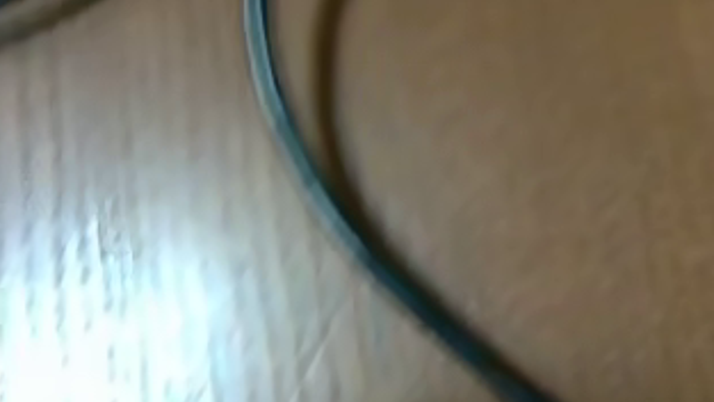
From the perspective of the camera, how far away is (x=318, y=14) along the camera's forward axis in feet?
0.453

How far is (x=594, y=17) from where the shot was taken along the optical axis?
12.9cm

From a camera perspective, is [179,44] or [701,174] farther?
[179,44]

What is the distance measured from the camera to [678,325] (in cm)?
11.6

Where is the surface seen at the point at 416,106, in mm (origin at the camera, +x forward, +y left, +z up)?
(131, -11, 16)

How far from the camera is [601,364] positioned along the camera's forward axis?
117 millimetres

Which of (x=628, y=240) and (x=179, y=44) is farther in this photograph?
(x=179, y=44)

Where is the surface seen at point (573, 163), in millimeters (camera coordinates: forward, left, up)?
(124, -37, 7)

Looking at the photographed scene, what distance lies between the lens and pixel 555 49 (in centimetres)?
12.9

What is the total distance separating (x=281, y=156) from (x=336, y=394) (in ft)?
0.138

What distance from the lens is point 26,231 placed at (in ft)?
0.459

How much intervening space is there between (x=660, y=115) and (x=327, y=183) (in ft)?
0.193

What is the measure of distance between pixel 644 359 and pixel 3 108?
0.121 meters

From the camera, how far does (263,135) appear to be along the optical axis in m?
0.136

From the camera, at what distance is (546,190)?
0.408ft

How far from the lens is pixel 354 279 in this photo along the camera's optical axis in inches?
5.02

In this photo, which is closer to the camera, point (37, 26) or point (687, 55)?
point (687, 55)

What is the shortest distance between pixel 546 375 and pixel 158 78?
86 millimetres

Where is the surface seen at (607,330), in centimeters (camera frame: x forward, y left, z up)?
(11.8, -4.2, -2.1)

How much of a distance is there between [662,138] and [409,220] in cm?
4.6
